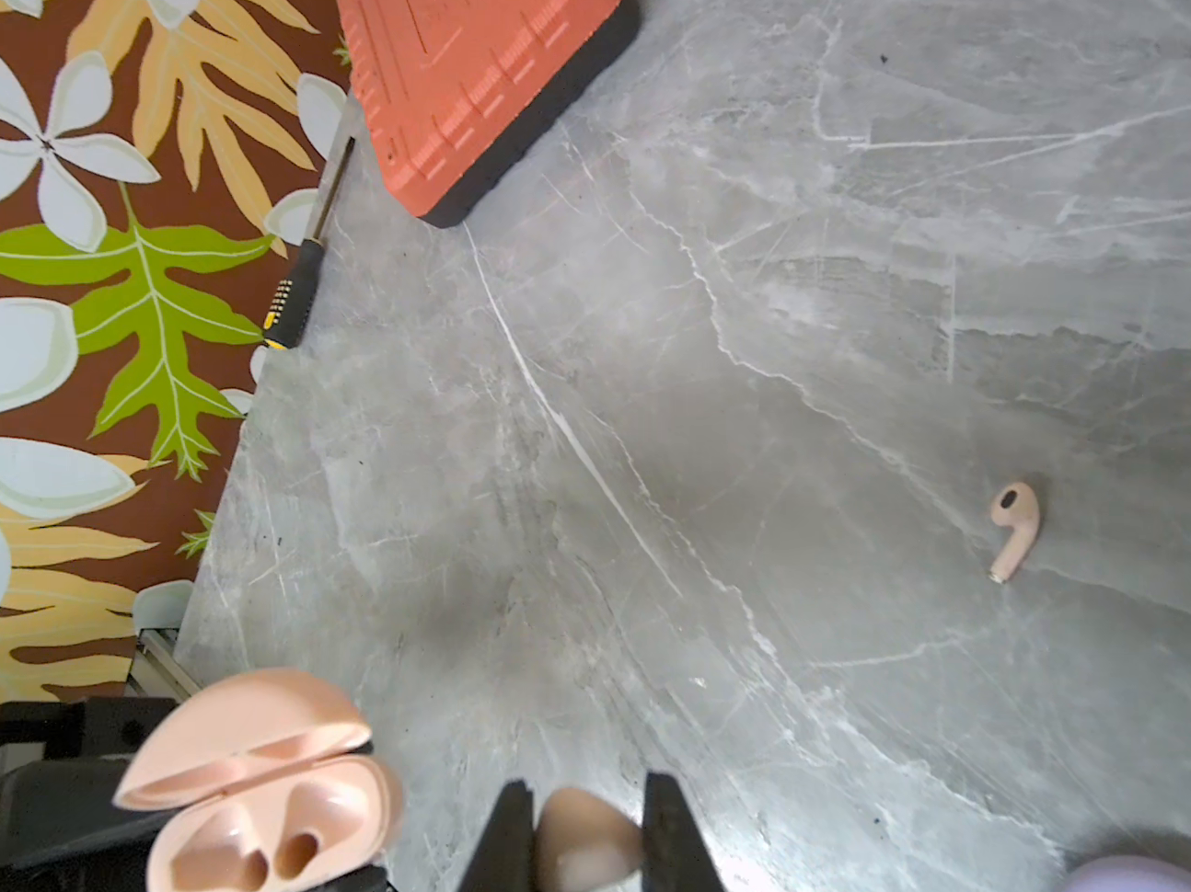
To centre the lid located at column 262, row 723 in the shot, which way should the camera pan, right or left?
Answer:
left
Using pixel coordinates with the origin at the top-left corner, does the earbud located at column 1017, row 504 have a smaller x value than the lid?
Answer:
no
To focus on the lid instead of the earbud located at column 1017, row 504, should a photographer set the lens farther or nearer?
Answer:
nearer
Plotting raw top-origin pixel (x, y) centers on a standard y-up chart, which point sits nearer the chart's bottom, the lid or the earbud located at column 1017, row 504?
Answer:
the earbud
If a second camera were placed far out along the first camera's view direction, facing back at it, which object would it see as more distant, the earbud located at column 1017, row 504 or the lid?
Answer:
the lid
